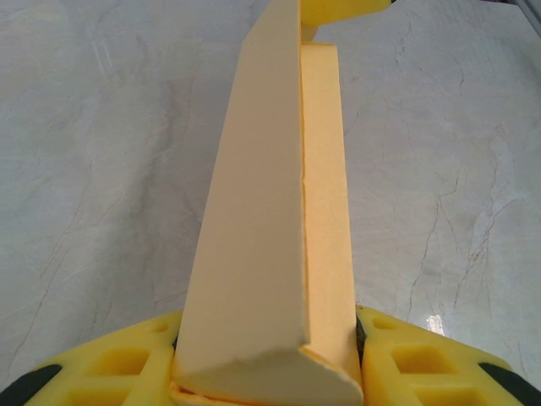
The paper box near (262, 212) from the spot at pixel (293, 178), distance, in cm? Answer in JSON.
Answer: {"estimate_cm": 1.2}
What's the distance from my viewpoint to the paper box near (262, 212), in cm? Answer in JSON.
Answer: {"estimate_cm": 8.0}
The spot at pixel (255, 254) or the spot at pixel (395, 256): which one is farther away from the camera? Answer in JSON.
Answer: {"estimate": "spot at pixel (395, 256)"}
